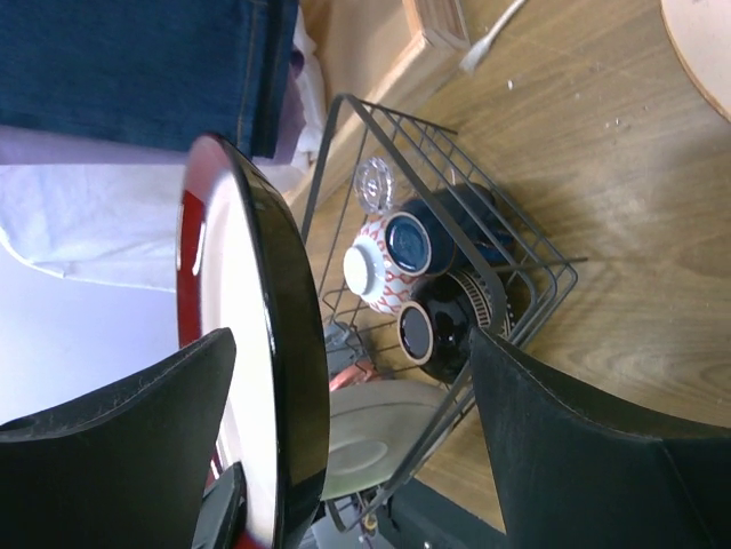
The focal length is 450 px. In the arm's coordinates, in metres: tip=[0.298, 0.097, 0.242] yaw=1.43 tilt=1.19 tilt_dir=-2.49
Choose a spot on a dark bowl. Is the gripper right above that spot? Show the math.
Dark bowl: at (270, 280)
Where the gripper would land: (701, 276)
Gap right in the image: about 0.008 m, ignoring height (the point only appears left of the landing spot because of the viewpoint)
Gap up in the image: about 0.022 m
Image right, in the arm's axes = (cos(yaw), sin(yaw)) = (cos(1.43), sin(1.43)) = (0.140, 0.990)
Image up, in the arm's axes = (-sin(yaw), cos(yaw)) = (-0.990, 0.140)
Move = gap right * image right + gap up * image up = 0.008 * (0.140, 0.990) + 0.022 * (-0.990, 0.140) = (-0.021, 0.011) m
Goal = tip + move = (0.298, 0.097) + (-0.021, 0.011) = (0.277, 0.108) m
Distance to move = sqrt((-0.021)^2 + 0.011^2) = 0.024 m
Lined up (within 0.02 m)? 0.024 >= 0.02, so no
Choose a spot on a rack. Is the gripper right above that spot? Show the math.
Rack: at (533, 279)
Where the gripper would land: (701, 276)
Gap right in the image: about -0.119 m
Gap up in the image: about -0.019 m
Image right, in the arm's axes = (cos(yaw), sin(yaw)) = (cos(1.43), sin(1.43)) = (0.140, 0.990)
Image up, in the arm's axes = (-sin(yaw), cos(yaw)) = (-0.990, 0.140)
Move = gap right * image right + gap up * image up = -0.119 * (0.140, 0.990) + (-0.019) * (-0.990, 0.140) = (0.002, -0.120) m
Goal = tip + move = (0.298, 0.097) + (0.002, -0.120) = (0.300, -0.023) m
Distance to move = sqrt(0.002^2 + (-0.120)^2) = 0.120 m
Lined up (within 0.02 m)? 0.120 >= 0.02, so no
